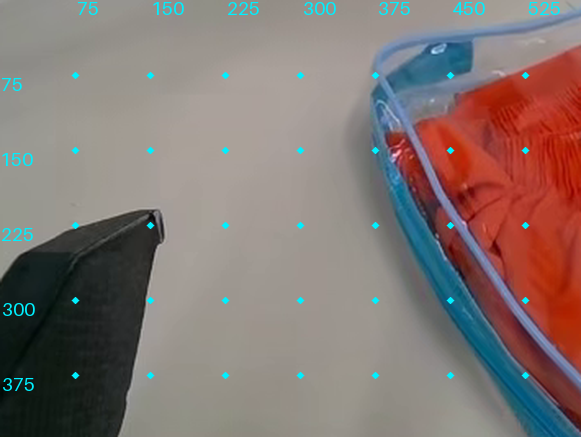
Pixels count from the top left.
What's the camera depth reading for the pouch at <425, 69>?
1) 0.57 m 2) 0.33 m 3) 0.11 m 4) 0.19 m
2
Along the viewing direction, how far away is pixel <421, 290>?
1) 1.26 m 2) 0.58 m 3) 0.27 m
3
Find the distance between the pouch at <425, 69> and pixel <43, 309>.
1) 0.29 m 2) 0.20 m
1
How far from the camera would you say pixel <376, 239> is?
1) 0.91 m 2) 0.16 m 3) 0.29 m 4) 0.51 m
3
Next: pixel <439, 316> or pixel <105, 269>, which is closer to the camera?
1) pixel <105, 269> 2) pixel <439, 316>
1
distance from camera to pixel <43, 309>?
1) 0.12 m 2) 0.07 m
2
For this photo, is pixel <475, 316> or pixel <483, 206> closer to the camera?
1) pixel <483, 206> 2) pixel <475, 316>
2
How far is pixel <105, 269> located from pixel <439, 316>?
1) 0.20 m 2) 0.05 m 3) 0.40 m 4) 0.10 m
1
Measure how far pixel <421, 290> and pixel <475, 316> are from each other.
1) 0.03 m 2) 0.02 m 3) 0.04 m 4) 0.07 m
3
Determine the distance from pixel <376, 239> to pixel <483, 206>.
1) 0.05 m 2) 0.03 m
1
